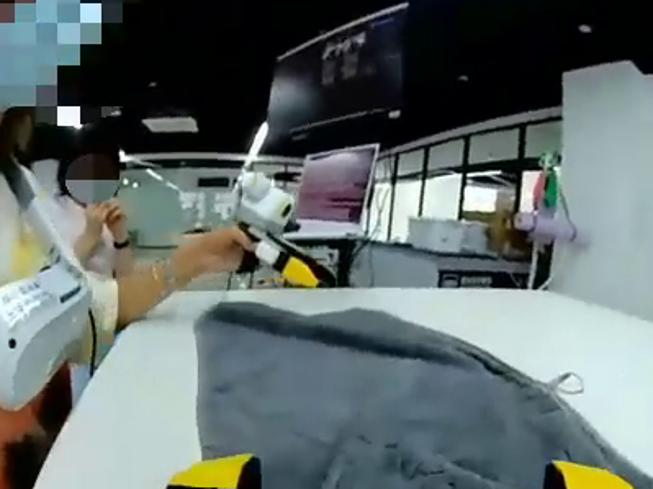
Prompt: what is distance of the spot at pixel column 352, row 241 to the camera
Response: The camera is 89.8 cm from the spot at pixel column 352, row 241.

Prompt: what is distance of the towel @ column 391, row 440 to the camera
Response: The camera is 20.5 cm from the towel @ column 391, row 440.

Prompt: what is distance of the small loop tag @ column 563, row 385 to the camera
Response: The camera is 30.4 cm from the small loop tag @ column 563, row 385.

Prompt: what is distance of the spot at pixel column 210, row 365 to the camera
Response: The camera is 34.1 cm from the spot at pixel column 210, row 365.

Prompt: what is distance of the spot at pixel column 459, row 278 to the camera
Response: The camera is 236.2 cm from the spot at pixel column 459, row 278.

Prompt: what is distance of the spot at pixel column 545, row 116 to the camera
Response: The camera is 320.6 cm from the spot at pixel column 545, row 116.

